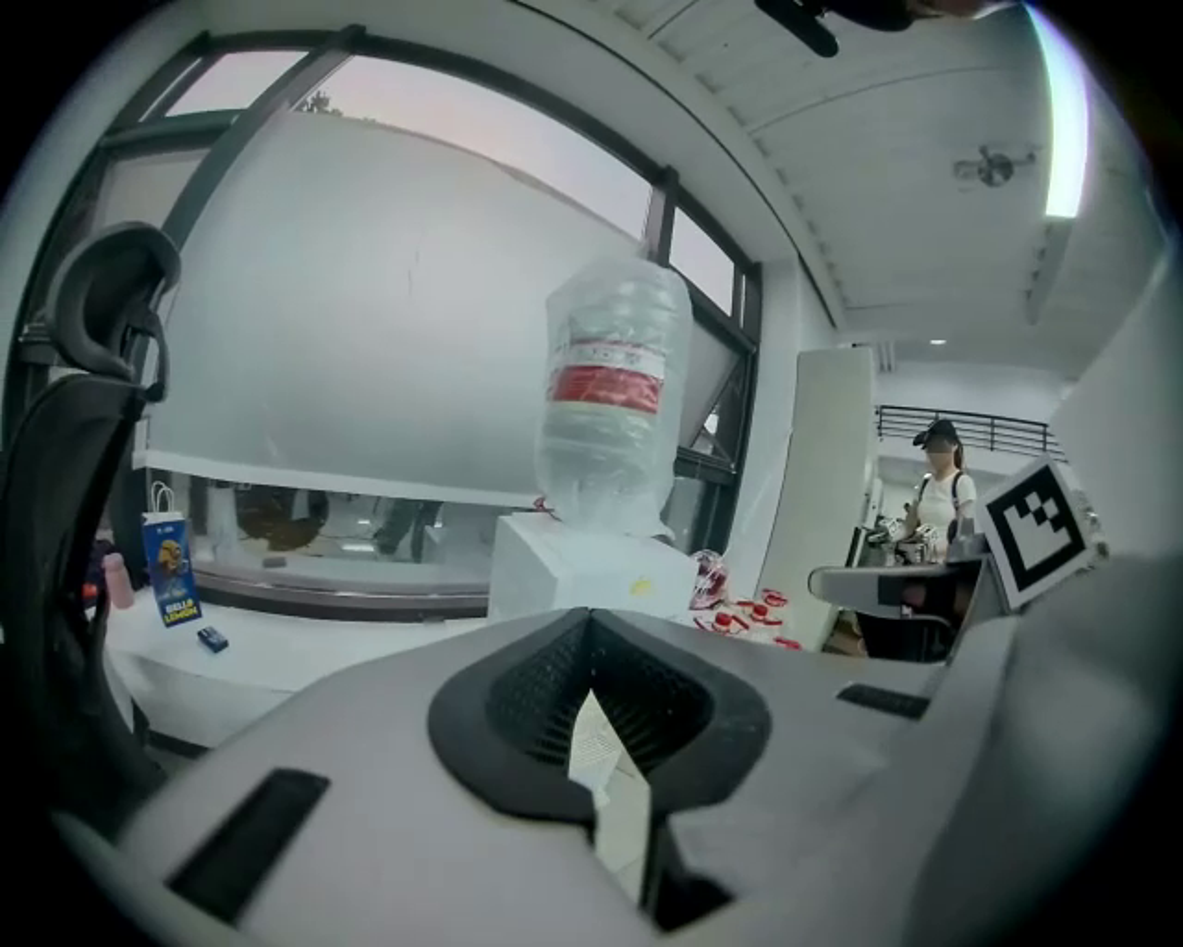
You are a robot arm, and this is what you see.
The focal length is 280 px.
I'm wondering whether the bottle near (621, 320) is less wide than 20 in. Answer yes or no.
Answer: yes
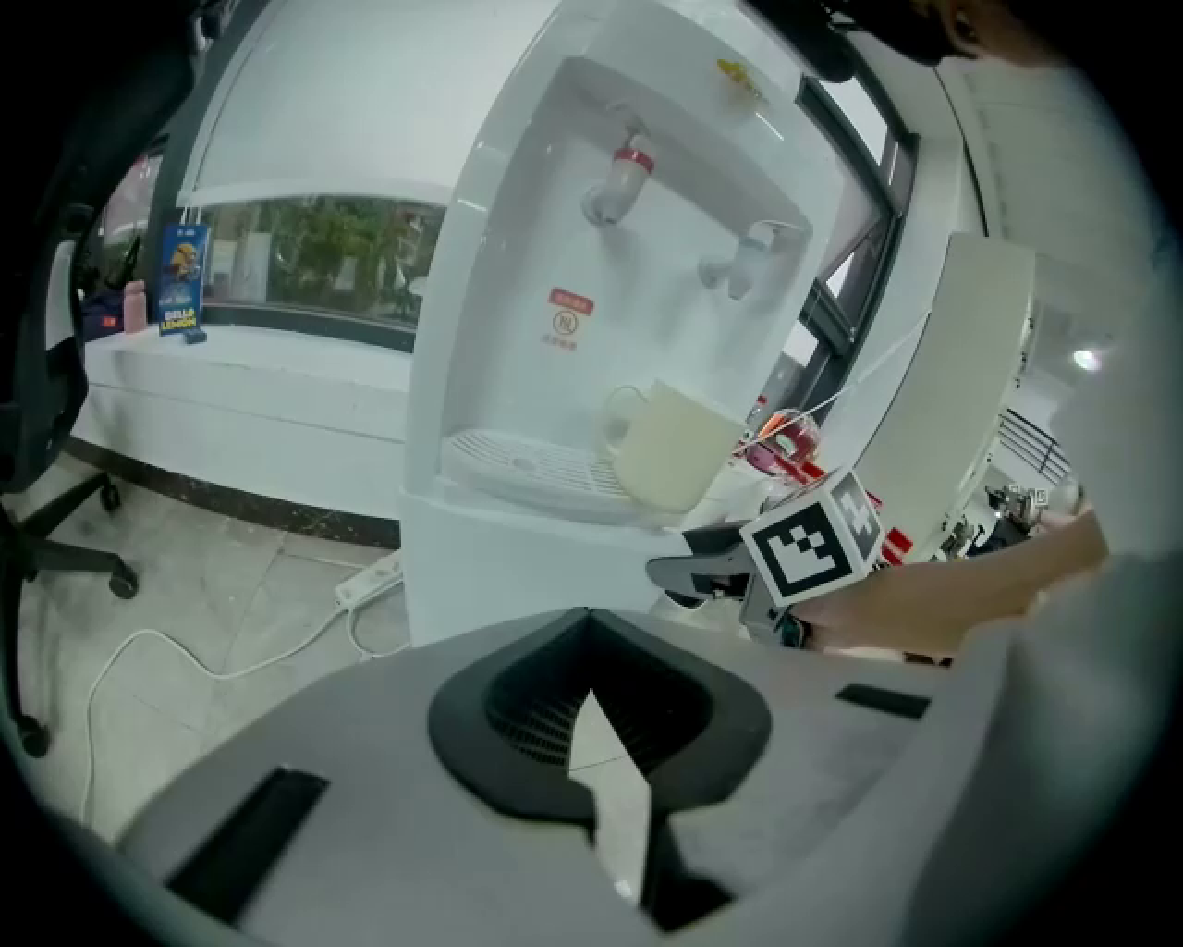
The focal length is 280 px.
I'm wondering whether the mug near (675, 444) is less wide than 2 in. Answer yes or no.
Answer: no
